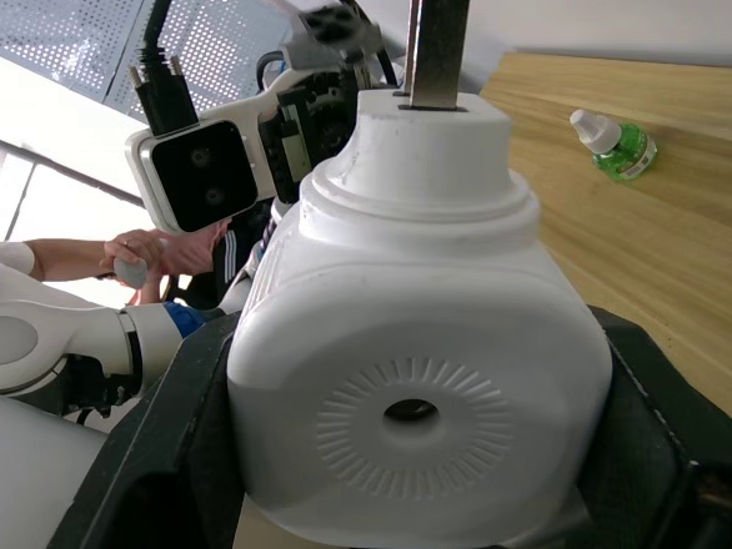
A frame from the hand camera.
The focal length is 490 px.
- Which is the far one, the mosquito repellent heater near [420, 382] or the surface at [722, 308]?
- The surface at [722, 308].
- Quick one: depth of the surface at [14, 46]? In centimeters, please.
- 106.7 centimeters.
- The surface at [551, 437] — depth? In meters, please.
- 0.073 meters.
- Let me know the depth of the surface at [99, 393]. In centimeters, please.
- 30.3 centimeters.
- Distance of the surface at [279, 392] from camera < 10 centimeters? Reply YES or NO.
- YES.
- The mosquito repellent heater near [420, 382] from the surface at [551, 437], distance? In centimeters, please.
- 2.2 centimeters.
